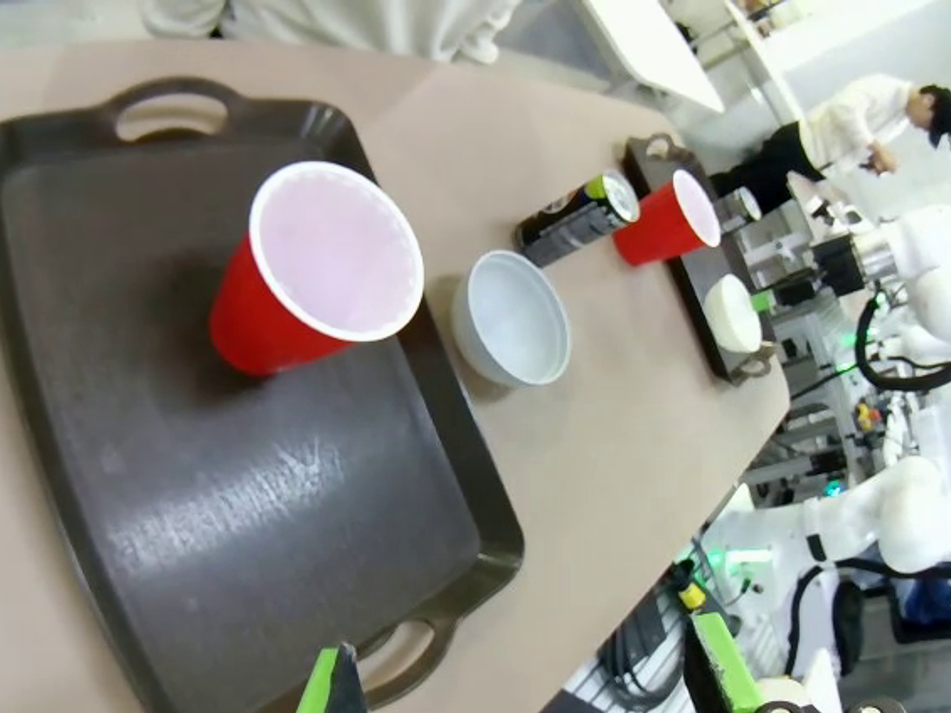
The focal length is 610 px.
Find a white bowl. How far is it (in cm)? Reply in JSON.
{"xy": [510, 320], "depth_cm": 51.8}
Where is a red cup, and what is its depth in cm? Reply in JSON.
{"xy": [679, 219], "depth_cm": 64.9}
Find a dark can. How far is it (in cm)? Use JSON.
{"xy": [603, 205], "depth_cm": 51.4}
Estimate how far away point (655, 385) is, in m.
0.708
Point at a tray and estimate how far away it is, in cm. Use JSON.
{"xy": [251, 522], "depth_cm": 34.5}
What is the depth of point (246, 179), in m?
0.387
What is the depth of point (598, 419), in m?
0.612
